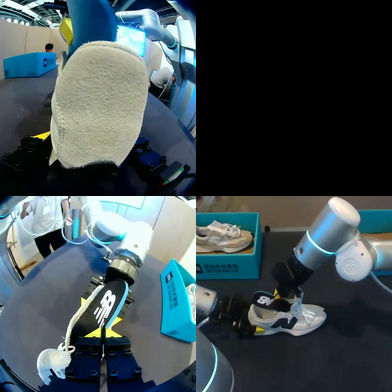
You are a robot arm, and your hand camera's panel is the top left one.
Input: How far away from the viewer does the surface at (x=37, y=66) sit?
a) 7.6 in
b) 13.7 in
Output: b
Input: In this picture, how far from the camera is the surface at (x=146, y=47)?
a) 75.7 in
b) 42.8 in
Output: a
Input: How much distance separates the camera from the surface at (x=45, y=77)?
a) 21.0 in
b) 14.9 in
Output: b
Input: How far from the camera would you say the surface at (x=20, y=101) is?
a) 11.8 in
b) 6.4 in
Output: b
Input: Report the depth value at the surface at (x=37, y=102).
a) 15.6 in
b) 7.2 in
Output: b
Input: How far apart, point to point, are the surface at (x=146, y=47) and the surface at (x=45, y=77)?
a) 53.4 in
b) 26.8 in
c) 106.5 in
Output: c
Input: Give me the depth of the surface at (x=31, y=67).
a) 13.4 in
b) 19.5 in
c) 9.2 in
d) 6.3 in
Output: a
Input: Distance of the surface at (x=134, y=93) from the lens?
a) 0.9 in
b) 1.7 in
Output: b
